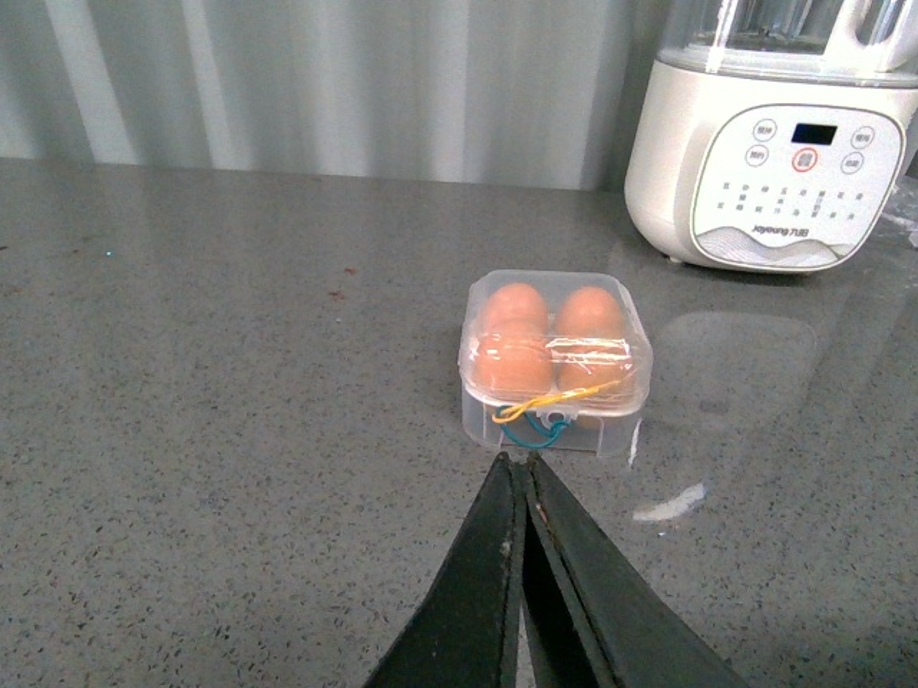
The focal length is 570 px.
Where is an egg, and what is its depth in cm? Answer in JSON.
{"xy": [514, 301], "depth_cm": 32.7}
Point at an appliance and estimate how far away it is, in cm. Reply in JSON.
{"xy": [782, 103], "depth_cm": 42.0}
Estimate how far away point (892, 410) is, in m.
0.354
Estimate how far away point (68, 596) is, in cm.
21.9
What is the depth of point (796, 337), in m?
0.430
